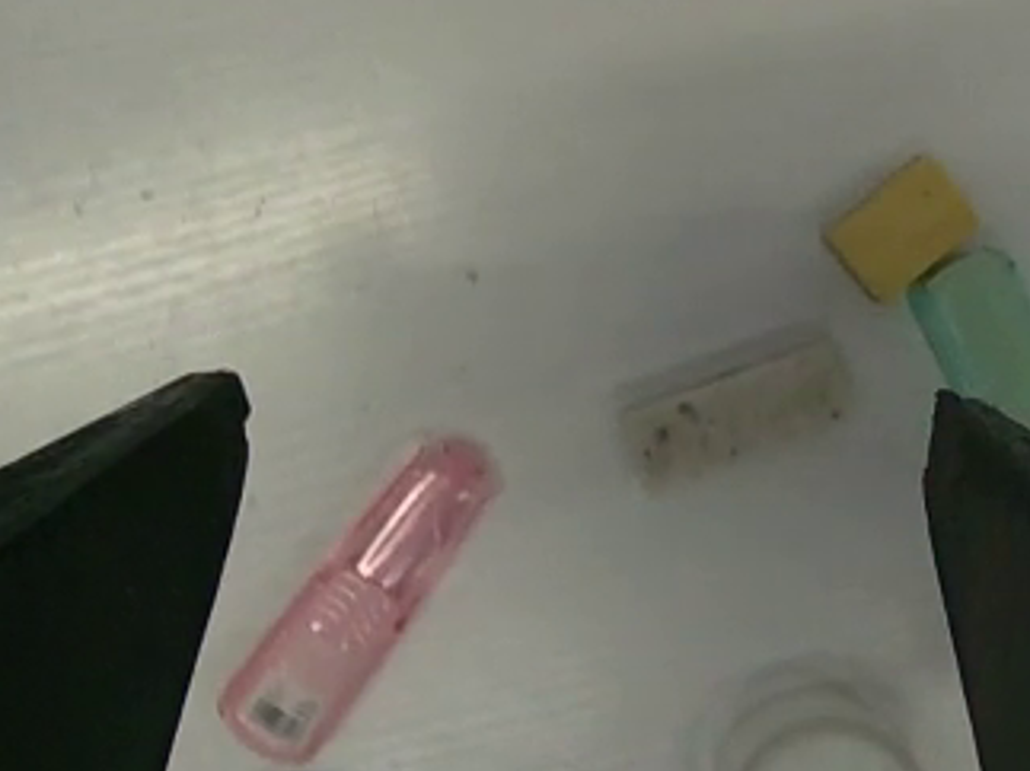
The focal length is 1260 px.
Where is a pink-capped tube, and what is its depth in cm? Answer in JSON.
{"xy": [291, 692], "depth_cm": 29.3}
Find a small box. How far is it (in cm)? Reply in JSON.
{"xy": [916, 221], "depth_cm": 30.4}
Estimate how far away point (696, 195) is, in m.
0.309
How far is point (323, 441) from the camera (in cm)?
30.2
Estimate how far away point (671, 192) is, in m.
0.308
